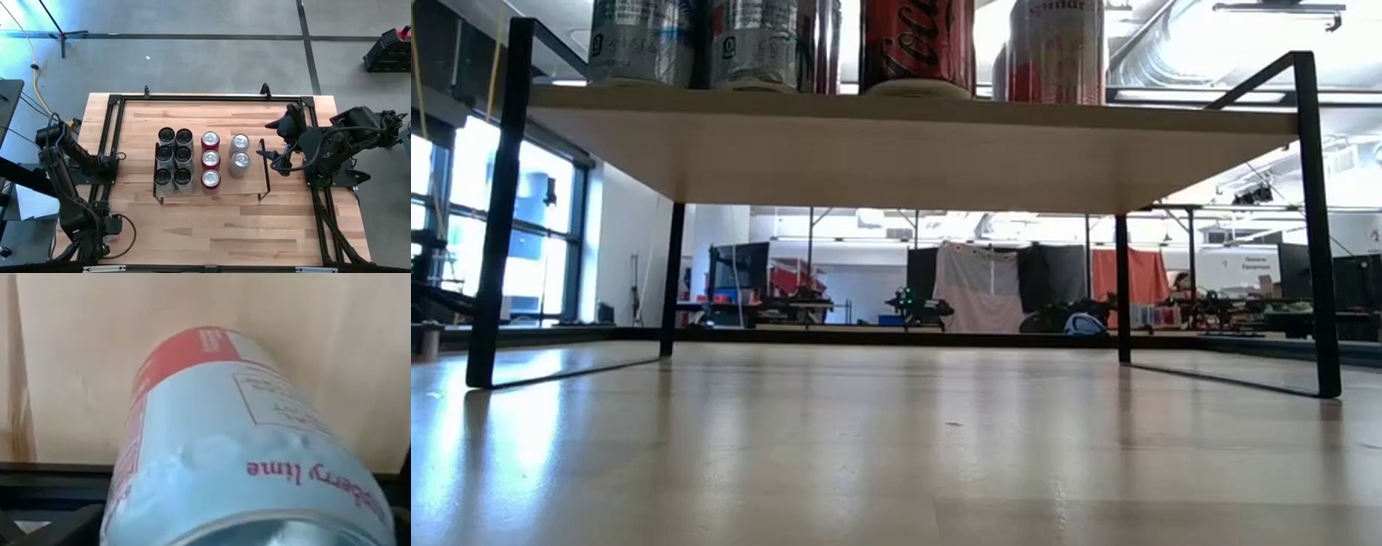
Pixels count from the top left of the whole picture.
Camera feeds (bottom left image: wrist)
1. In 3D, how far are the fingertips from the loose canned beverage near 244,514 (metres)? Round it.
0.04
